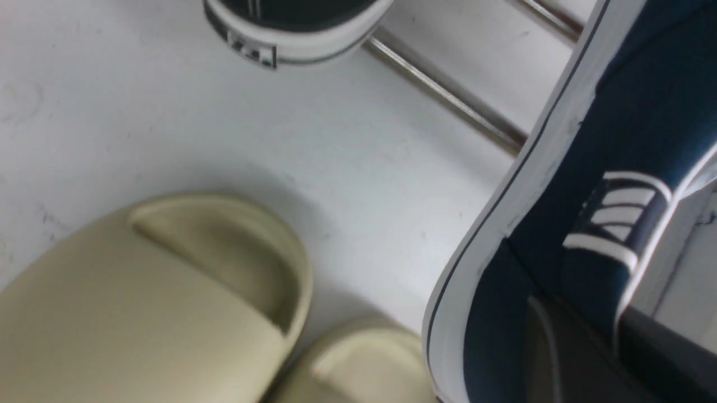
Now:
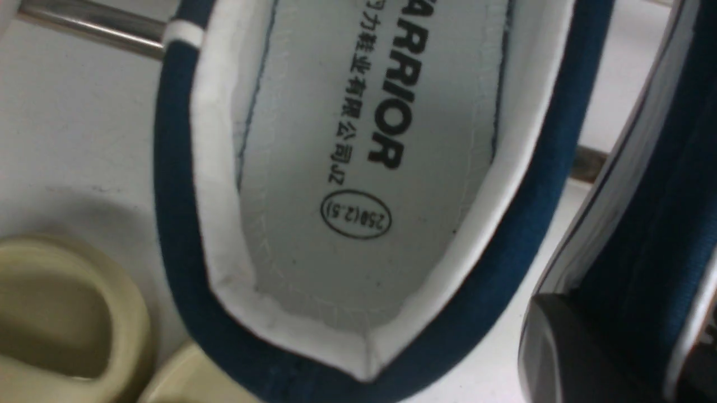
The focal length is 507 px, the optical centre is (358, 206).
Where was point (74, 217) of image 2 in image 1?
[264, 194]
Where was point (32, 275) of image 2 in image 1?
[234, 229]
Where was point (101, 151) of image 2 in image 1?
[301, 150]
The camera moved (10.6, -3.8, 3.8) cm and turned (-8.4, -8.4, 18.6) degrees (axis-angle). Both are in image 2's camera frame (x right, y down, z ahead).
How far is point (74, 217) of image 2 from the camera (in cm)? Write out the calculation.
Same point in image 1: (264, 194)
Lens distortion: small
With the camera's turn undone = (264, 194) rotated by (8.4, 8.4, -18.6) degrees = (327, 140)
Parallax in x = 327 - 74 = 253 px
Pixels from centre = 327 - 358 = -31 px
Depth = (focal length * move right - pixels from centre * move ahead) / parallax = (507 * 10.6 - (-31) * 3.8) / 253 = (5374.2 - (-117.8)) / 253 = 5492 / 253 = 21.7 cm
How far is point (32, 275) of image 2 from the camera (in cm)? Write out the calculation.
Same point in image 1: (234, 229)
Lens distortion: small
With the camera's turn undone = (234, 229) rotated by (8.4, 8.4, -18.6) degrees = (311, 182)
Parallax in x = 311 - 32 = 279 px
Pixels from centre = 311 - 358 = -47 px
Depth = (focal length * move right - pixels from centre * move ahead) / parallax = (507 * 10.6 - (-47) * 3.8) / 279 = (5374.2 - (-178.6)) / 279 = 5552.8 / 279 = 19.9 cm
